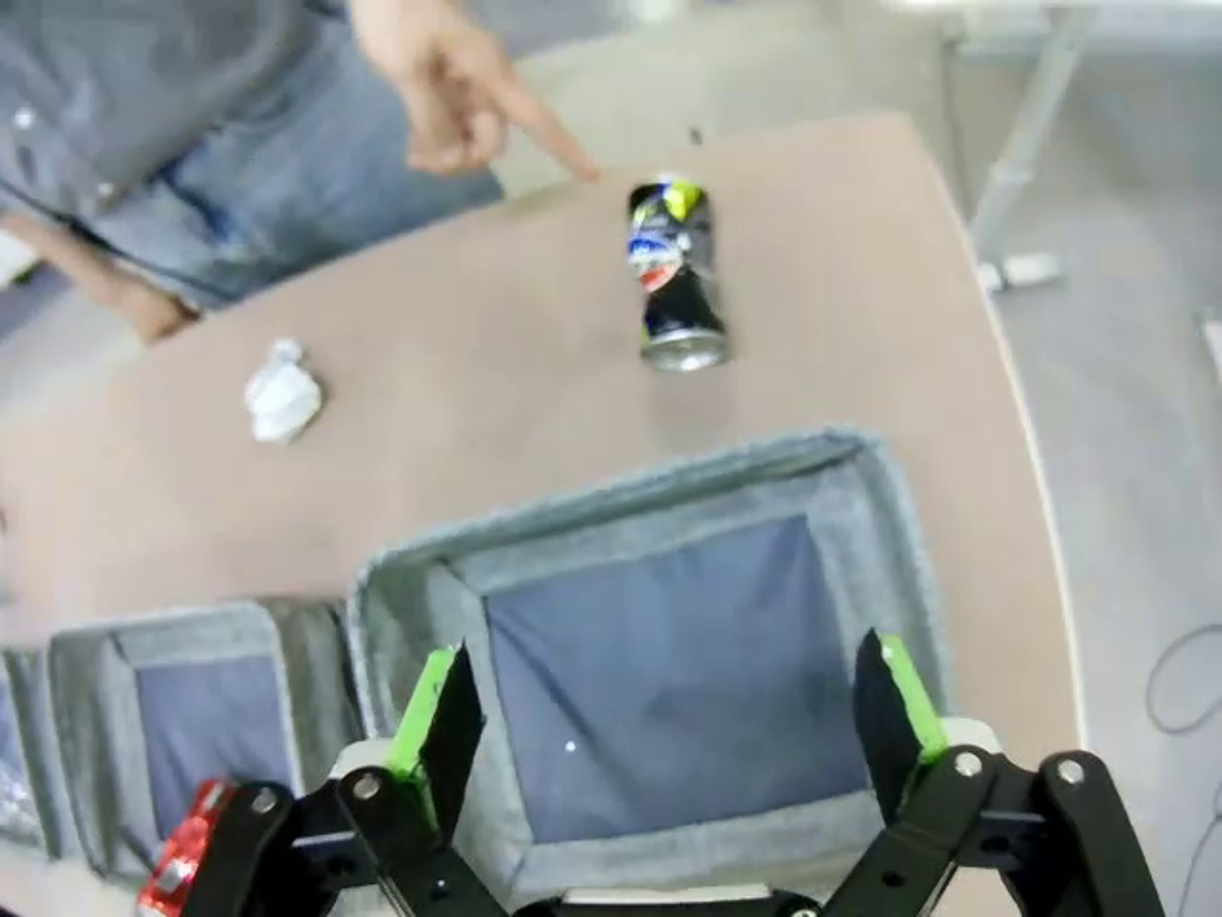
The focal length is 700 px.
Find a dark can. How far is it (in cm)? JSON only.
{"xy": [674, 268], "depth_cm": 38.4}
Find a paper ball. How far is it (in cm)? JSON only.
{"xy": [283, 392], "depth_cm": 44.7}
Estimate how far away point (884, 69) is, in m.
1.324
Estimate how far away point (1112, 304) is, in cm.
113.6
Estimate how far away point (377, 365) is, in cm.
47.8
